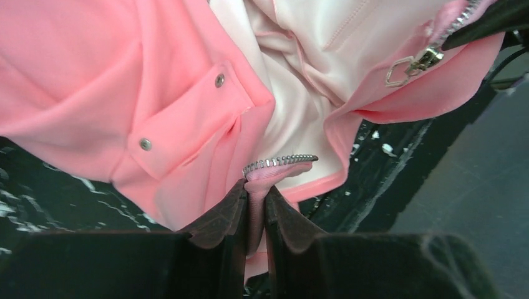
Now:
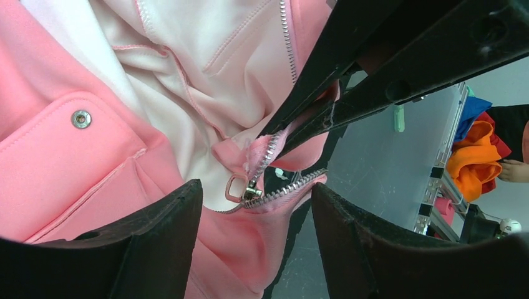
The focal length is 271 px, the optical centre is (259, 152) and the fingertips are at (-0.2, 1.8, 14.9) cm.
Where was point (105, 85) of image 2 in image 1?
[245, 59]
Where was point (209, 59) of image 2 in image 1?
[328, 40]
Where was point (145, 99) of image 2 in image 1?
[272, 72]
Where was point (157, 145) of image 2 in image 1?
[262, 105]
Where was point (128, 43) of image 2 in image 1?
[266, 30]
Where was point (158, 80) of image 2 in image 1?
[285, 58]
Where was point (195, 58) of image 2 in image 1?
[315, 40]
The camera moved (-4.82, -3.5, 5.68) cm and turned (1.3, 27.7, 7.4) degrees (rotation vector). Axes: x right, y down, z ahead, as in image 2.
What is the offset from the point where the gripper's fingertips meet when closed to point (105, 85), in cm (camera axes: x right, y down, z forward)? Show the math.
Same point in image 1: (245, 59)
Lens distortion: small
With the camera's turn undone = (245, 59) rotated by (-1.3, -27.7, -7.4) degrees = (85, 63)
Disparity in y = 63 - 85 = -22 px
Pixels from centre = 63 - 152 = -89 px
Depth = (focal length × move down - pixels from centre × move ahead) / disparity = (271 × (-3.5) - (-89) × 5.68) / (-22) = (-948.5 - (-505.52)) / (-22) = -442.98 / (-22) = 20.1 cm
Right of the camera ≈ -11.6 cm
Down from the camera ≈ -5.0 cm
Offset = (right, down, depth) - fingertips = (-11.6, -5.0, 20.1) - (-0.2, 1.8, 14.9) = (-11.4, -6.8, 5.2) cm
Between the fingers? no
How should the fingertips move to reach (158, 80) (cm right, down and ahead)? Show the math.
Same point in image 1: (285, 58)
Lens distortion: small
With the camera's turn undone = (285, 58) rotated by (-1.3, -27.7, -7.4) degrees = (135, 63)
Disparity in x = 135 - 158 = -23 px
Pixels from centre = 135 - 259 = -124 px
Depth = (focal length × move right - pixels from centre × move ahead) / disparity = (271 × (-4.82) - (-124) × 5.68) / (-23) = (-1306.22 - (-704.32)) / (-23) = -601.9 / (-23) = 26.2 cm
Right of the camera = (x - centre x) × depth / focal length = (158 - 259) × 26.2 / 271 = -9.8 cm
Down from the camera = (y - centre y) × depth / focal length = (80 - 152) × 26.2 / 271 = -7.0 cm
Offset = (right, down, depth) - fingertips = (-9.8, -7.0, 26.2) - (-0.2, 1.8, 14.9) = (-9.6, -8.8, 11.3) cm
Between the fingers? no
